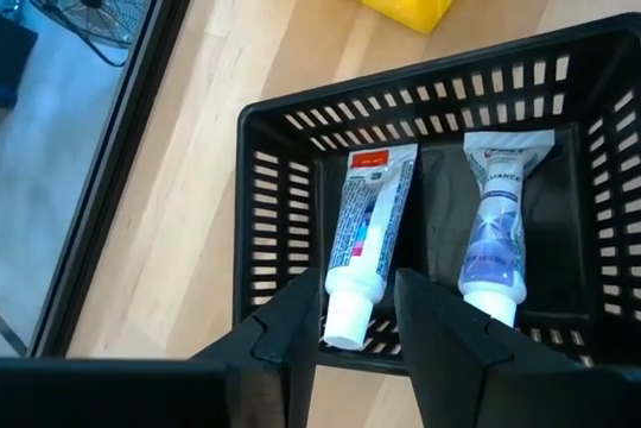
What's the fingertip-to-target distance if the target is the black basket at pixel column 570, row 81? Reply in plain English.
The gap from the gripper tips to the black basket at pixel column 570, row 81 is around 10.8 cm.
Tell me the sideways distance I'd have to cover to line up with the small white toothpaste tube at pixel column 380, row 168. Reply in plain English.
Centering the tool tip on the small white toothpaste tube at pixel column 380, row 168 calls for a sideways translation of 1.9 cm right.
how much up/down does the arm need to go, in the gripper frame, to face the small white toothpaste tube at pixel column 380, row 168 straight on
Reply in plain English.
In the wrist camera image, the vertical offset of the small white toothpaste tube at pixel column 380, row 168 from the gripper's pointing line is 1.3 cm up.
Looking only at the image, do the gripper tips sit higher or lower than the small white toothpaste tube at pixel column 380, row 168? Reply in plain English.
The gripper tips are lower in the image.
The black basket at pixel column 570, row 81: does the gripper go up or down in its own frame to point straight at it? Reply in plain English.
To aim directly at the black basket at pixel column 570, row 81, the end effector must shift, in its own frame, up.
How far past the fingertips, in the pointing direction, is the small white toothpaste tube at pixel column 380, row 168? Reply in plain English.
To be level with the small white toothpaste tube at pixel column 380, row 168, the gripper must still advance 9.1 cm.
